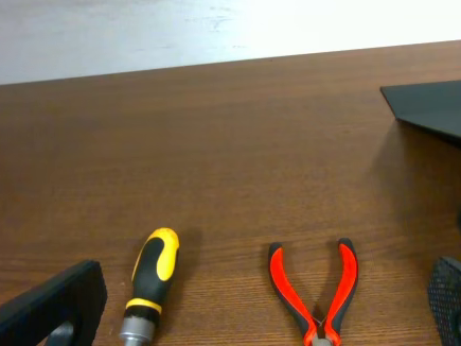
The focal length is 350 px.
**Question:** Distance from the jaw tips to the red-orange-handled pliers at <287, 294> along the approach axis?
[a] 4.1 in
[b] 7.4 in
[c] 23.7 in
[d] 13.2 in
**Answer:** a

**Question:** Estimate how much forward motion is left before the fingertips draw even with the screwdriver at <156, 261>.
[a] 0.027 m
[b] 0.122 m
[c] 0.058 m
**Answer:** b

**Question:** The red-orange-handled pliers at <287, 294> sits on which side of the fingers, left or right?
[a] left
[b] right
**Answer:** b

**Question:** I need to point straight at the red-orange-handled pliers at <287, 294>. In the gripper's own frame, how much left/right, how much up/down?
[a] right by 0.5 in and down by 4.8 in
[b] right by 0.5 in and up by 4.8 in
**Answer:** a

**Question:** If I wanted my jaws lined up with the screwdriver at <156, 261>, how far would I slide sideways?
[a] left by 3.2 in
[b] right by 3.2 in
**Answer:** a

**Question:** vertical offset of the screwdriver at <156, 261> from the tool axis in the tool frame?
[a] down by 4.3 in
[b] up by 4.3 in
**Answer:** a

